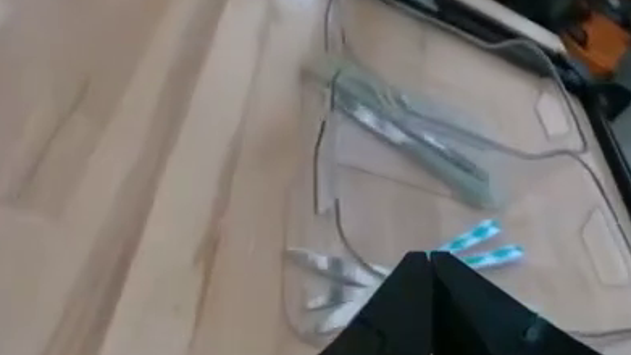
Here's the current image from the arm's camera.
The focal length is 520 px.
Can you tell me whether pixel [330, 192] or pixel [289, 23] is closer to the camera? Answer: pixel [330, 192]
what's the real distance pixel [488, 331] to pixel [562, 171]
Answer in cm. Answer: approx. 61.0 centimeters
please estimate depth for pixel [562, 171]
Answer in cm. Answer: approx. 61.0 centimeters
Depth reading at pixel [488, 331] (cm)? Answer: approx. 6.8 centimeters
Pixel [510, 187] vs pixel [338, 204]: how much deeper into the scene is the first (cm)? Answer: approx. 11.6 centimeters
